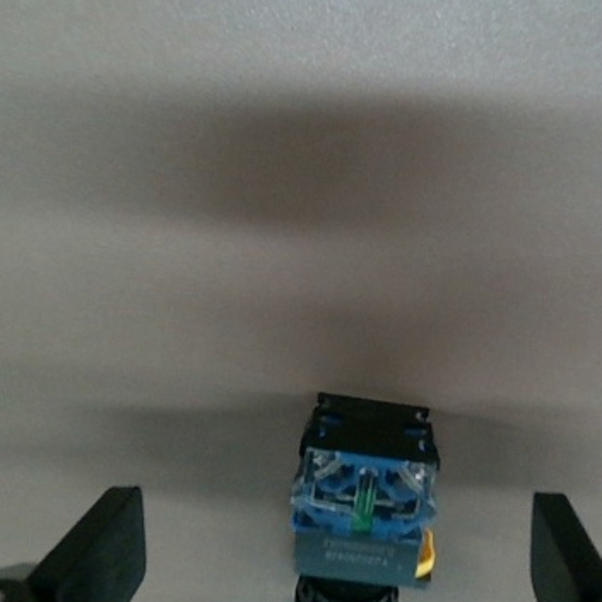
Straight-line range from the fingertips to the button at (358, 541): 0.4 in.
